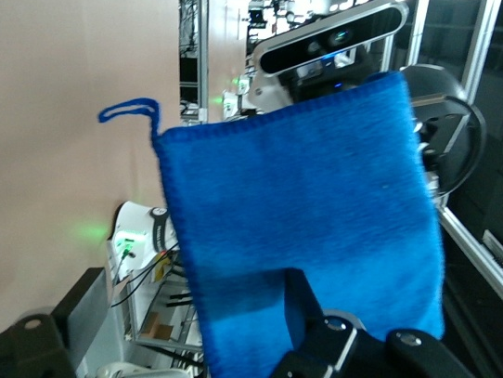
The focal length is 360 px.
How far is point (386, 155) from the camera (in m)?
0.155
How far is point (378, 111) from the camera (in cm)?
15.3
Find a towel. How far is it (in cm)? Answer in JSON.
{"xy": [299, 210], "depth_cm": 15.3}
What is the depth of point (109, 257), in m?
0.973
